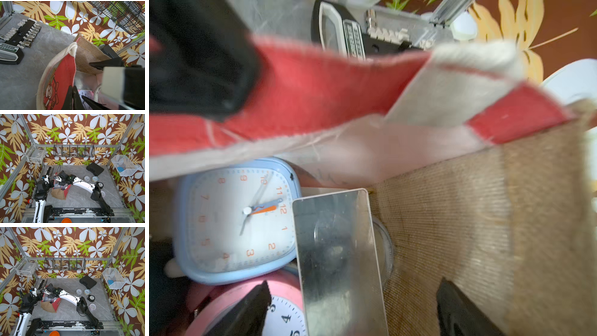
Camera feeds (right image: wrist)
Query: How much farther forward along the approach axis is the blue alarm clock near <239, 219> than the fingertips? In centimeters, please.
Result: 7cm.
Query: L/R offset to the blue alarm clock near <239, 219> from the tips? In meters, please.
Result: 0.09m left.
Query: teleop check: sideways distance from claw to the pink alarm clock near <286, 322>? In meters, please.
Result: 0.05m left.
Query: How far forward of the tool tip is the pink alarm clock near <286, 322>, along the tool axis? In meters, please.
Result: 0.03m.
